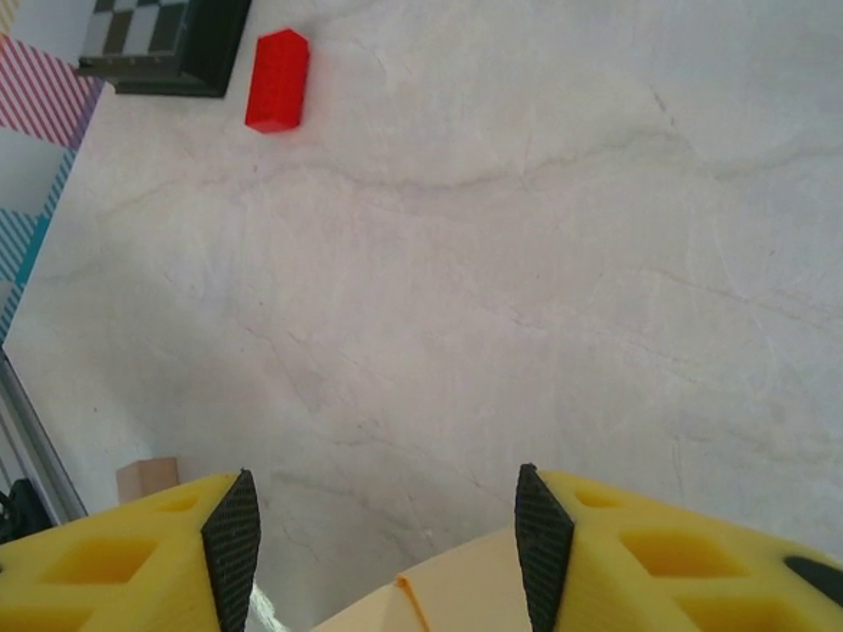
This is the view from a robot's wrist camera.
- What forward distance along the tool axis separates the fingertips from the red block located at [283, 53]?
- about 332 millimetres
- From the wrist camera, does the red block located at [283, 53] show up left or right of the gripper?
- left
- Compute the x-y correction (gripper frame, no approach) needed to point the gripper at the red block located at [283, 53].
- left: 64 millimetres; up: 48 millimetres
